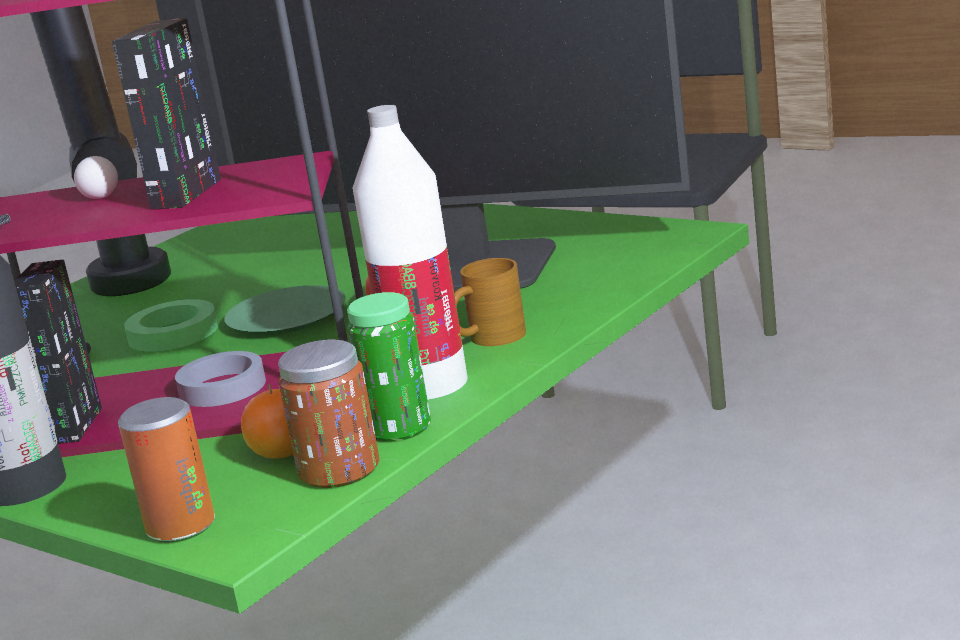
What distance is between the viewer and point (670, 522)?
265.6 cm

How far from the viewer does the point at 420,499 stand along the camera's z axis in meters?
2.871

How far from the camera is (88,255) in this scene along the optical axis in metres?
4.705

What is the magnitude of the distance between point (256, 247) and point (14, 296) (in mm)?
755

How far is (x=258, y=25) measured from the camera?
193.8cm

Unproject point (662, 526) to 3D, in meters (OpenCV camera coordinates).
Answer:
(0.320, 0.362, 2.647)

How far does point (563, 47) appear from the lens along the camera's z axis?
184.9 centimetres

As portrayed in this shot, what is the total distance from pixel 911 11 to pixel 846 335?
1.602 meters

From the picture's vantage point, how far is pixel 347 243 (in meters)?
1.737

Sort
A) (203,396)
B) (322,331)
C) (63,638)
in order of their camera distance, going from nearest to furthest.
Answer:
(203,396) → (322,331) → (63,638)

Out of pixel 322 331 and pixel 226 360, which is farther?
pixel 322 331

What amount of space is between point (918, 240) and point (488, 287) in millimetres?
2349

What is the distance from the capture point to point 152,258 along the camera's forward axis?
6.991ft

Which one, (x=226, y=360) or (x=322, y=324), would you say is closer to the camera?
(x=226, y=360)

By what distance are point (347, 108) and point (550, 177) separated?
279mm

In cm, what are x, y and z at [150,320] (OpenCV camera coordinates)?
(-42.5, 0.1, 194.9)

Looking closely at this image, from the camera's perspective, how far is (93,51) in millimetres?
2033
